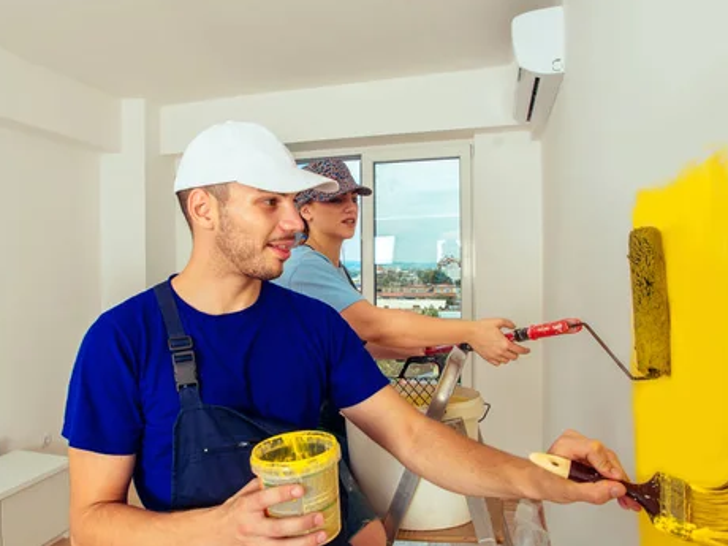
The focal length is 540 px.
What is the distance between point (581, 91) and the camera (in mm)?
1661

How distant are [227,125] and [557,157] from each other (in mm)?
1663

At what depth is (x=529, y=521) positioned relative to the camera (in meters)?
2.50

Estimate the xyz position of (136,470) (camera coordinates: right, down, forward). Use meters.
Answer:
(-0.37, 0.33, 0.86)

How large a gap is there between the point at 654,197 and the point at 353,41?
2.01 metres

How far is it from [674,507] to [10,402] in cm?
306

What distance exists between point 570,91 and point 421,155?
1580mm

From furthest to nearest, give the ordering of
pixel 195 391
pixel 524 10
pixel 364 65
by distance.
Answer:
pixel 364 65
pixel 524 10
pixel 195 391

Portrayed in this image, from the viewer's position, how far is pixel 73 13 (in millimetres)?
2223

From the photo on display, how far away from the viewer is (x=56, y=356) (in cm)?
303

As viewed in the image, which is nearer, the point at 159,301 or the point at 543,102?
the point at 159,301

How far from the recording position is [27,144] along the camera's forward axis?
286cm

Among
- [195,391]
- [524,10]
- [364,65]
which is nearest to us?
[195,391]

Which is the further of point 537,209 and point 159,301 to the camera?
point 537,209

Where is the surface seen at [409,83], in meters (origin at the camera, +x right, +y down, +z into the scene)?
(0.25, -1.07, 3.09)

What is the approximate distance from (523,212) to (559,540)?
5.46 ft

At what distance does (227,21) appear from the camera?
7.72 feet

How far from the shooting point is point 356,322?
1.46 m

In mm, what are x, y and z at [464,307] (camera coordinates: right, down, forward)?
(611, 215, 3347)

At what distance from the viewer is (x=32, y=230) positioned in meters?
2.88

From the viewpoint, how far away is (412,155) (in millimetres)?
3427

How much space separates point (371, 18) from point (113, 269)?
2.23 meters
